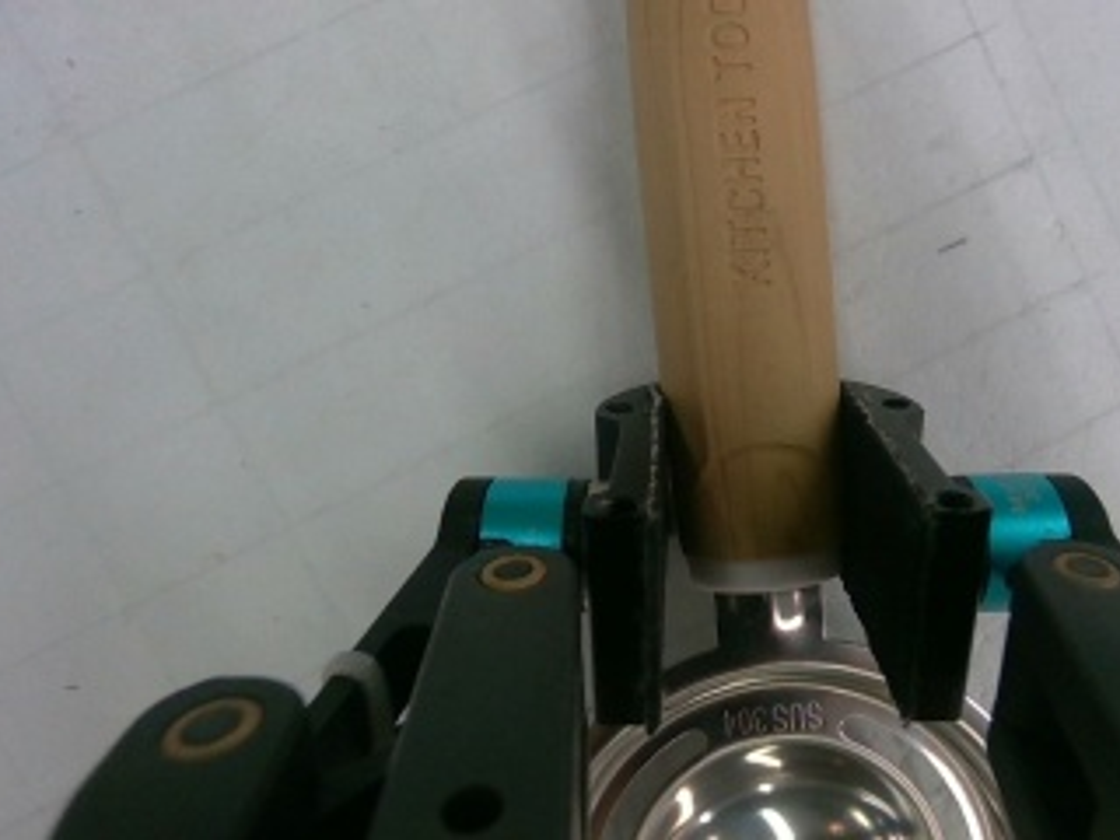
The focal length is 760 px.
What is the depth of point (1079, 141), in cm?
11.1
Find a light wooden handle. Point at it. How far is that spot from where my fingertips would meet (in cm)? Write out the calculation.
Where the fingertips would meet: pixel (731, 463), depth ≈ 11.2 cm
Light wooden handle: pixel (736, 225), depth ≈ 8.4 cm
Ahead = object depth − fingertip depth = 8.4 − 11.2 = -2.8 cm
Right of the fingertips ≈ -0.2 cm
Down from the fingertips ≈ -2.8 cm
Total distance = √(ahead² + right² + down²) = √((-2.8)² + (-0.2)² + (-2.8)²) = 4.0 cm
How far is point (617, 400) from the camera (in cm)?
9.0
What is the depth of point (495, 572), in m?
0.064
